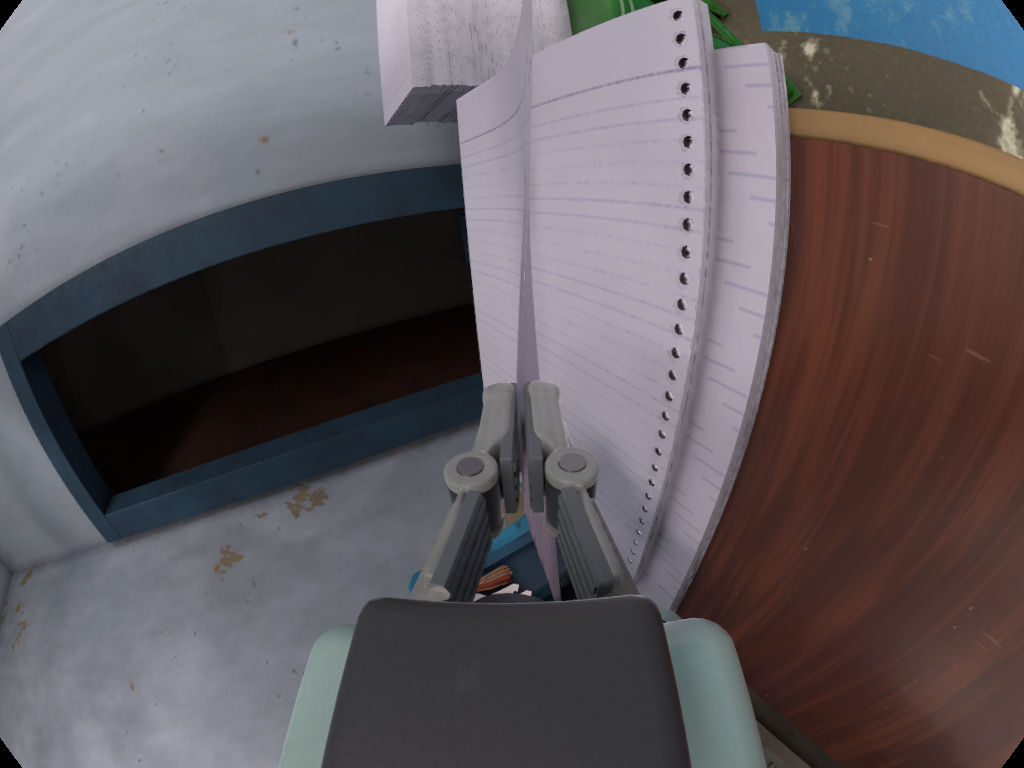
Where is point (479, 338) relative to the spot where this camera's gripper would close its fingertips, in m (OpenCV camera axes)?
(-0.031, -0.054, 0.173)

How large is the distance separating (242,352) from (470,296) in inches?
49.44

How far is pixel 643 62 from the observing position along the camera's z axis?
0.312 feet

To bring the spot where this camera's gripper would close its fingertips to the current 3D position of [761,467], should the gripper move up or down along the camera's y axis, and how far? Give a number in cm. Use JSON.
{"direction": "down", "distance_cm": 1.9}

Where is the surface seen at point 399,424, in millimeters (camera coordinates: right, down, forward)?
(-320, 115, 1032)

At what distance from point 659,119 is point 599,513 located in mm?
131

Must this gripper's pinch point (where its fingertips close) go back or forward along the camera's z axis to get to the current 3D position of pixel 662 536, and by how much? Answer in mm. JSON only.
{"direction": "forward", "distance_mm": 55}

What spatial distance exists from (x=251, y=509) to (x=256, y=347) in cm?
100.9

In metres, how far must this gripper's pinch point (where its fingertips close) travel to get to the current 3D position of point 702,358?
0.078

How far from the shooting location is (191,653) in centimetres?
46.3

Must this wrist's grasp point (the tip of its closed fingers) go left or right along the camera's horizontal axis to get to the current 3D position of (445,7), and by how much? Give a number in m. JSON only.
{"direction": "left", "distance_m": 0.103}

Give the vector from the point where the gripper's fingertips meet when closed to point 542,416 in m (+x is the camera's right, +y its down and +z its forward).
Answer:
(0.006, -0.006, -0.016)

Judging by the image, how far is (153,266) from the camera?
1.742ft

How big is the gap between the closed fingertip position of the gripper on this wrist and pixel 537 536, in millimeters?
54

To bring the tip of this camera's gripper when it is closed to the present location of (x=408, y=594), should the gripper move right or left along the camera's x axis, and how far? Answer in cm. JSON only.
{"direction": "left", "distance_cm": 22.3}

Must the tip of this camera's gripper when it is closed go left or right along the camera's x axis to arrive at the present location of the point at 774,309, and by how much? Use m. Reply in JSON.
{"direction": "right", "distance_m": 0.090}

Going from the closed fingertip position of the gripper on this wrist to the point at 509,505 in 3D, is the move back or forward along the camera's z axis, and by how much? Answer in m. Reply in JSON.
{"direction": "back", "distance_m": 0.022}

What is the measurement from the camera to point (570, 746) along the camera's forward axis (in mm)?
19

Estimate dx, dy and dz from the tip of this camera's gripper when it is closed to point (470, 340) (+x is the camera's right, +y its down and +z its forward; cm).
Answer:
(-18.8, -21.0, 151.9)

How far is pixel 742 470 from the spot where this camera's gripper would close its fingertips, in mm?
102
